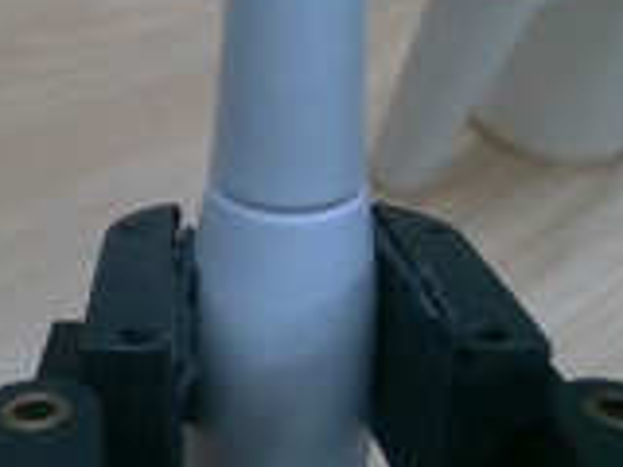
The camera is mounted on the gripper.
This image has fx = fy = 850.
How far back from pixel (589, 44) is pixel (200, 68) along the optical axis (centimetres)?
Answer:
4.7 cm.
How far back from pixel (13, 433) is pixel (609, 321) along the optical axis (centimetres)?
Answer:
18.5 cm.
How far back from pixel (122, 371) is pixel (208, 395) along the optical axis (centimetres)?
Answer:
2.3 cm.
Tell me how far it is between pixel (13, 433) and pixel (208, 395). [centimetres]
Answer:
3.3 cm.
Work out how far pixel (274, 1) is from the camera's viewpoint. [centimetres]
Answer:
8.4 cm.
How far does pixel (200, 68) sit from pixel (122, 371) (centimetres)?
Answer:
20.1 cm.
